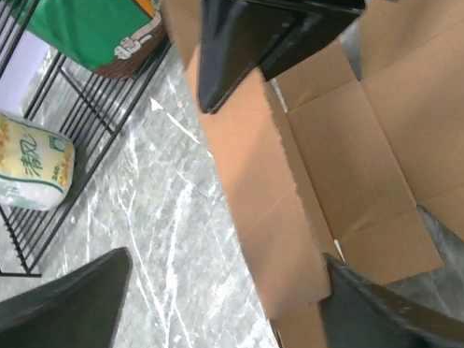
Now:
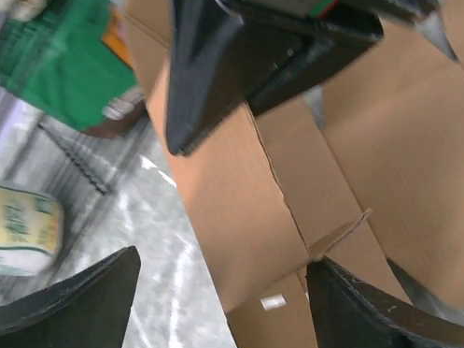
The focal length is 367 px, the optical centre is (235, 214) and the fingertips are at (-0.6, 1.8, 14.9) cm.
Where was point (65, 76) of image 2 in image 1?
[75, 9]
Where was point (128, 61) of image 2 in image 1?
out of view
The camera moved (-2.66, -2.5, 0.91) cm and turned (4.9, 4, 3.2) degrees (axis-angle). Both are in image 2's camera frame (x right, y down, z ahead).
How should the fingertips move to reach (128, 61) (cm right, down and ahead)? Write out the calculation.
Same point in image 1: out of view, so can't triangulate
Depth by eye ≈ 34.2 cm
Right of the camera ≈ -10.1 cm
Down from the camera ≈ -14.4 cm
From the fingertips = (right, down, depth) − fingertips = (-10.1, -14.4, 34.2) − (-0.6, 1.8, 14.9) = (-9.5, -16.2, 19.3) cm
Is that point where the fingertips would close? no
